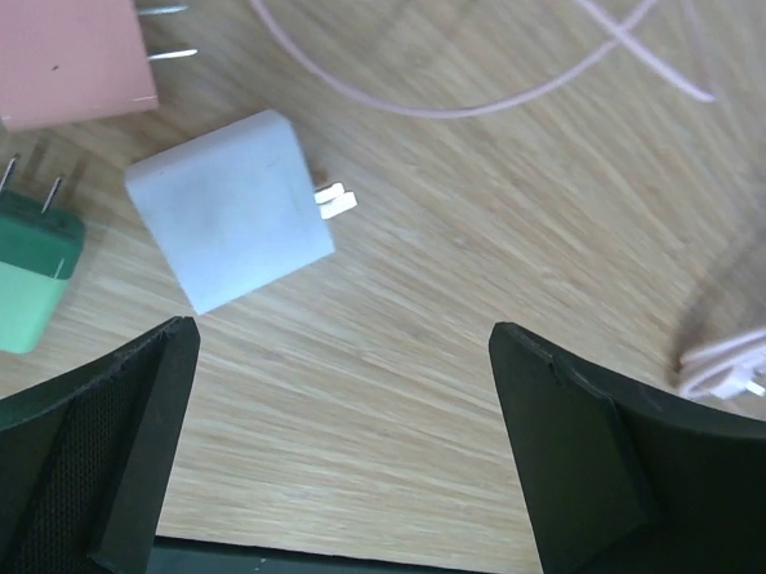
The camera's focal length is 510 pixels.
Should the green plug go down or up in the frame in order to reach the pink socket?
up

In the direction the gripper is pointing, would moving 2.2 cm take the fingertips beyond the pink socket?
no

In the photo, does the green plug sit to the right or to the left of the fingertips?
left

In the camera image, which side of the gripper is the pink socket on: left or right?
left

